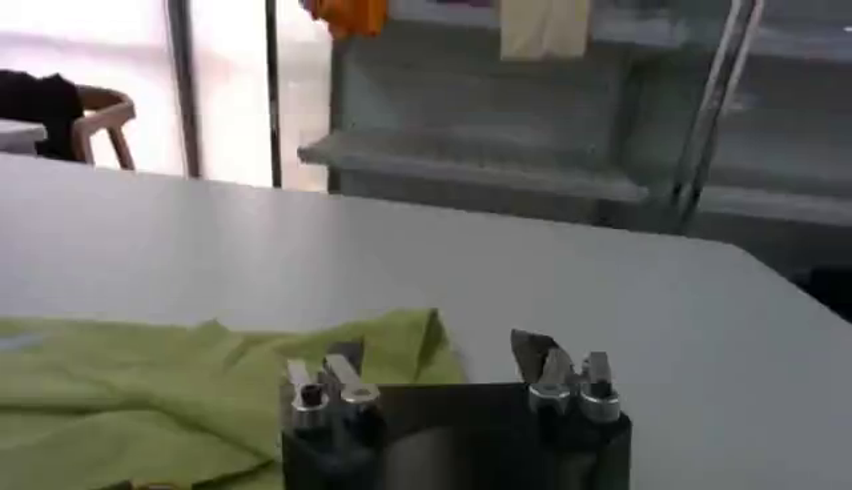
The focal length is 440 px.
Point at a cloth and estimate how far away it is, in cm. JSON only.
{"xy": [542, 24], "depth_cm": 98.4}
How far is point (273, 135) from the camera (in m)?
1.042
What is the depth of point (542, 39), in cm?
99.4
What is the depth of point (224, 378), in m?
0.263
